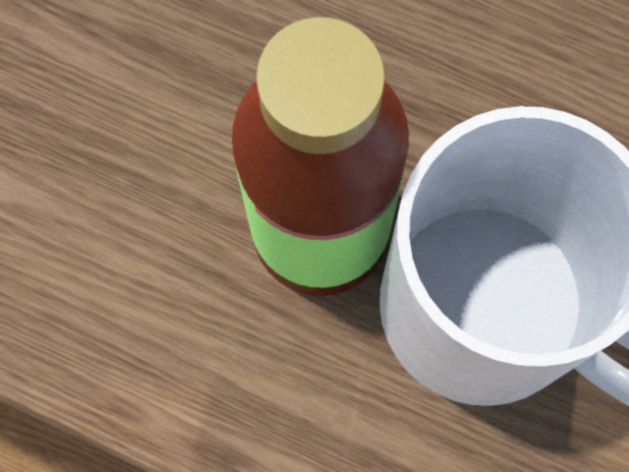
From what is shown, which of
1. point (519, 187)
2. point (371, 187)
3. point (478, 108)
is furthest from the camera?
point (478, 108)

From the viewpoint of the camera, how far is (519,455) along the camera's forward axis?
0.397 m

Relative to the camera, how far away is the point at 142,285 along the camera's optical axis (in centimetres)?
41.2

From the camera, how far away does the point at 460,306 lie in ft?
1.331

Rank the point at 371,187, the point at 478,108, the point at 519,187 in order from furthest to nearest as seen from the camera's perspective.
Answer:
the point at 478,108 → the point at 519,187 → the point at 371,187

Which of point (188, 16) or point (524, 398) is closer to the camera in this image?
point (524, 398)

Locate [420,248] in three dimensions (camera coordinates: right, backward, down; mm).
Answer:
(37, -411, 4)

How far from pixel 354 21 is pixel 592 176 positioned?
0.426 ft

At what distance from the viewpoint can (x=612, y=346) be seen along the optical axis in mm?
406

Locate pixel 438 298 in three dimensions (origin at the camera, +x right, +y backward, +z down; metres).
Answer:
(0.043, -0.406, 0.022)

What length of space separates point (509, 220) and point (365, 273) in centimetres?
5.6

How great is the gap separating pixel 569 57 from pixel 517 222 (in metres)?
0.068

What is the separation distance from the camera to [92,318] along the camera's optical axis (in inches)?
16.12

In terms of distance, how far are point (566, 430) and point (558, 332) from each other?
0.108 feet

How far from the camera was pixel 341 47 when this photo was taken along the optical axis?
27.9 cm

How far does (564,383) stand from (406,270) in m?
0.117

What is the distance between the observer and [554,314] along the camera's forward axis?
1.328 feet

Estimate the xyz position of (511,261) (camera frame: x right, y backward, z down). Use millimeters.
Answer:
(69, -409, 9)

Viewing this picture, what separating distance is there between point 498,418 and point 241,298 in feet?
0.320

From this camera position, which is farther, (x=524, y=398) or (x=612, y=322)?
(x=524, y=398)

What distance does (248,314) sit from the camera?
1.343 feet

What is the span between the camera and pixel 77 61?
17.04 inches
